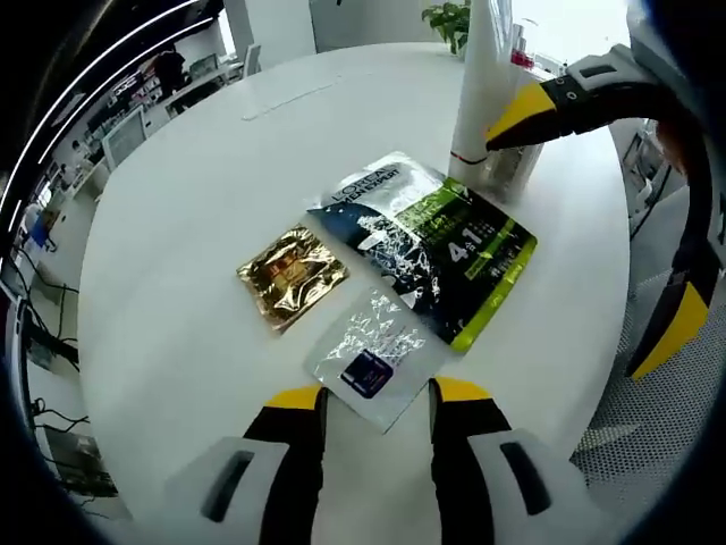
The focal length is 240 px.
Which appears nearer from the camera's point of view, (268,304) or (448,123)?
(268,304)

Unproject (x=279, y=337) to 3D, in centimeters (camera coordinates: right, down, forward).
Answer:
(-5.5, 4.2, 14.1)

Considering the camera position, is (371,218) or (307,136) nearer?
(371,218)

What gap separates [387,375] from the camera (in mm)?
127

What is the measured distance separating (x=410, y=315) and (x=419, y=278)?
0.024 metres

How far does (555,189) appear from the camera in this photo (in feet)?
0.652

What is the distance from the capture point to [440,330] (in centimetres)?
13.3

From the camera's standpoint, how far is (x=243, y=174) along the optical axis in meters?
0.232

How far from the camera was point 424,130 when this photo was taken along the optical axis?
9.95 inches

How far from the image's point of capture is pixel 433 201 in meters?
0.185

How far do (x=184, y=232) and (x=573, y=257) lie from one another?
0.379m

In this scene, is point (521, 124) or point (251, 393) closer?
point (521, 124)

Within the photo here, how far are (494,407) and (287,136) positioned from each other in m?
0.334

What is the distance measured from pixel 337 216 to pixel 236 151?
0.216 metres

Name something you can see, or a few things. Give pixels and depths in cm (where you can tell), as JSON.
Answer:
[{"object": "gold sachet", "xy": [292, 273], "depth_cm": 16.3}, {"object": "green panel", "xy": [437, 245], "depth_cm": 16.2}, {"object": "potted plant", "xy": [448, 17]}, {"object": "dark blue label", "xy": [369, 355], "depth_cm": 13.3}, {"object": "tall white tube", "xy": [482, 80], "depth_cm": 10.4}, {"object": "white table", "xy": [203, 192], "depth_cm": 22.6}]

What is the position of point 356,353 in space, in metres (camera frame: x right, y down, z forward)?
(-0.006, 0.047, 0.134)

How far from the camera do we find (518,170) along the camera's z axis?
0.152m

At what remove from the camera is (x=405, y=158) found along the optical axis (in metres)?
0.219
